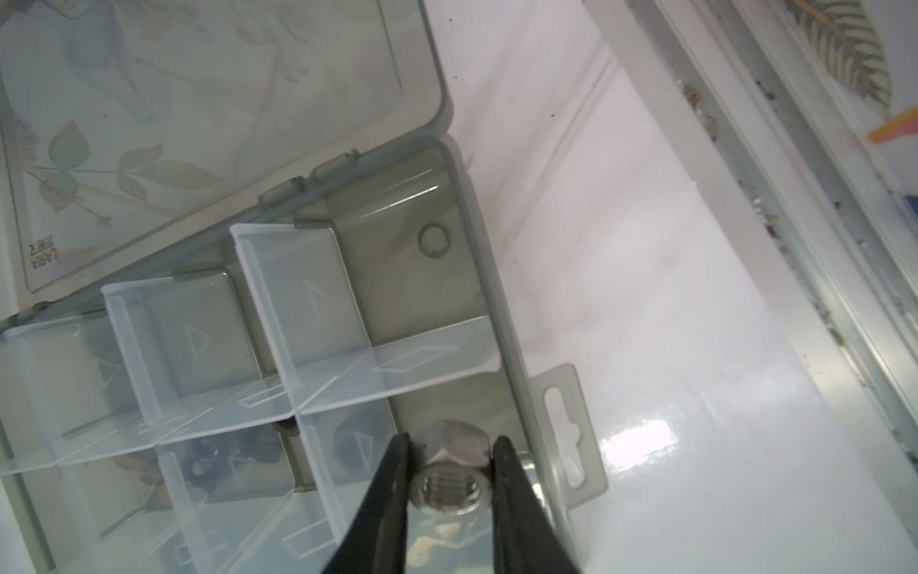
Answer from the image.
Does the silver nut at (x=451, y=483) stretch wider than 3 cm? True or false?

false

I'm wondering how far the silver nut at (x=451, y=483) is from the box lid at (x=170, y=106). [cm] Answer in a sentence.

The real-world distance between the box lid at (x=170, y=106) and the silver nut at (x=451, y=483) is approximately 23.4 cm.

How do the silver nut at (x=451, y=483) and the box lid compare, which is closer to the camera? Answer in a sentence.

Comparing the silver nut at (x=451, y=483) with the box lid, the nearer to the camera is the silver nut.

